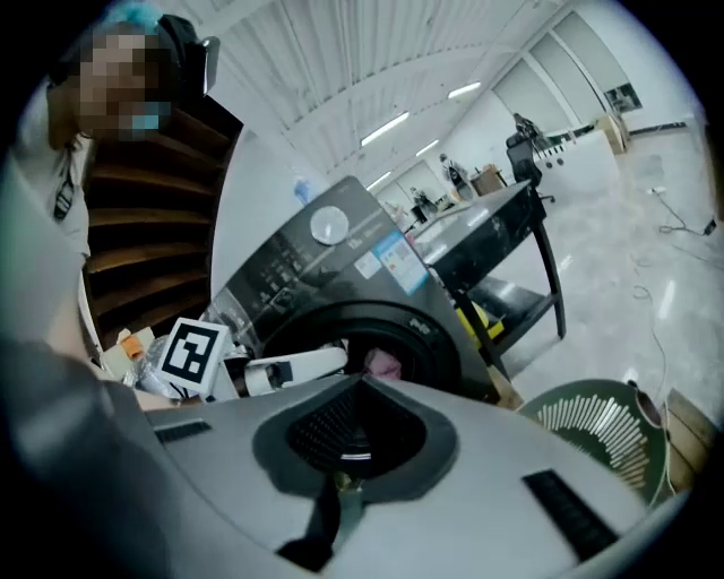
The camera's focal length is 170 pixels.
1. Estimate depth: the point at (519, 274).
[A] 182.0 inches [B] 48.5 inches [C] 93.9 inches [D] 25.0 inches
B
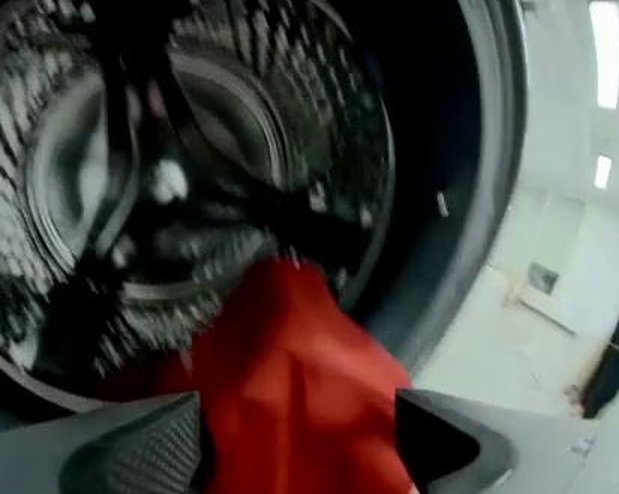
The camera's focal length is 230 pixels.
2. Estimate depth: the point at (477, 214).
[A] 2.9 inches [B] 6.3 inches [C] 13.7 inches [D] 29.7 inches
B
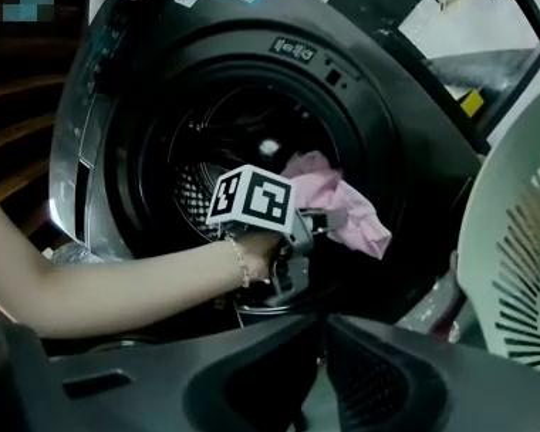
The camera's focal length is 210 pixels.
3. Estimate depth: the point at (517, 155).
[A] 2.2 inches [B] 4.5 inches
B
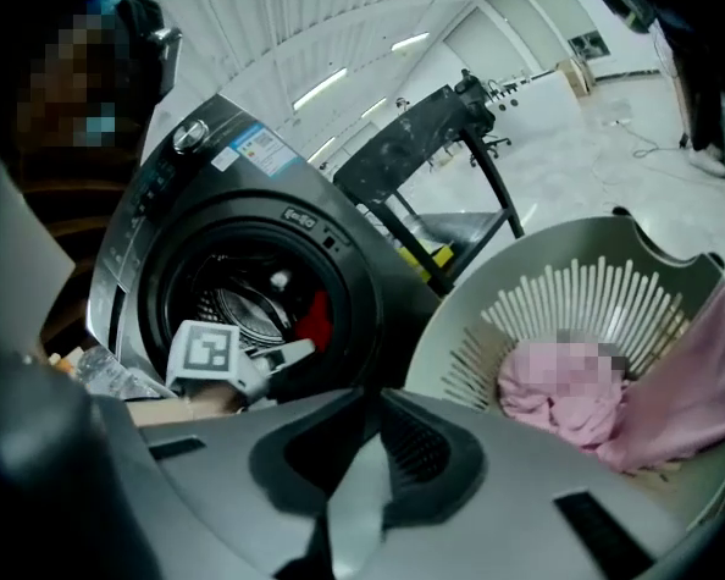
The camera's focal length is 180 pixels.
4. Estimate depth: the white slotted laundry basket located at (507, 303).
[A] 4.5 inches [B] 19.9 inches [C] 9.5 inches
C
